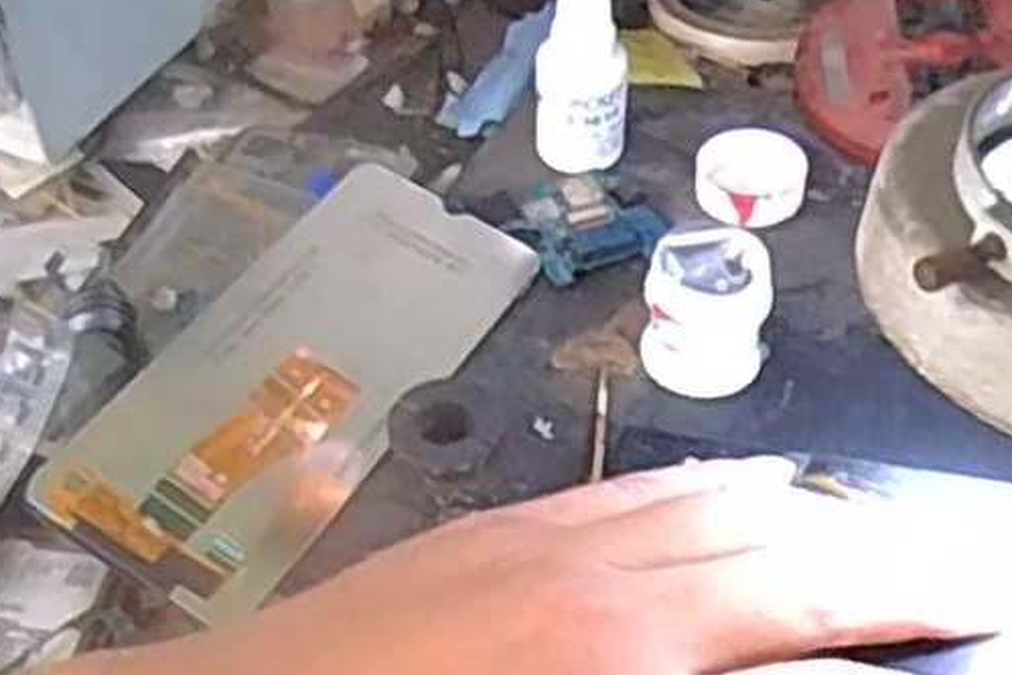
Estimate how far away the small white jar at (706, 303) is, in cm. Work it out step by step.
Opposite edges: (708, 226), (708, 401)
Actual size ≈ 4.9 cm
Size in pixels = 401 - 226 = 175 px
Focal length ≈ 1410 px
Distance from the camera = focal length · actual size / size in pixels = 1410 · 4.9 / 175 = 39.5 cm
